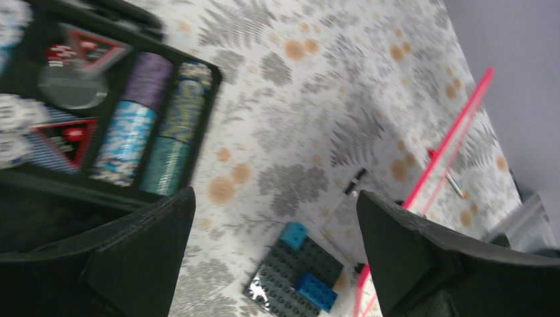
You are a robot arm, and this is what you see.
depth reading for the spot at column 318, row 91 = 53.8 centimeters
farther item, the spot at column 526, row 215 vs the spot at column 244, row 124 = the spot at column 526, row 215
measured depth of the spot at column 124, row 53 = 35.6 centimeters
the spot at column 486, row 225 distance to camera = 67.9 centimeters
the spot at column 455, row 105 minus the spot at column 296, row 211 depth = 22.6 centimeters
spatial distance the spot at column 318, row 91 to the spot at column 296, row 211 = 22.5 centimeters
measured distance the spot at column 455, row 105 to the spot at column 486, row 225 = 29.5 centimeters
the spot at column 124, row 53 to the spot at column 526, row 215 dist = 96.9 centimeters
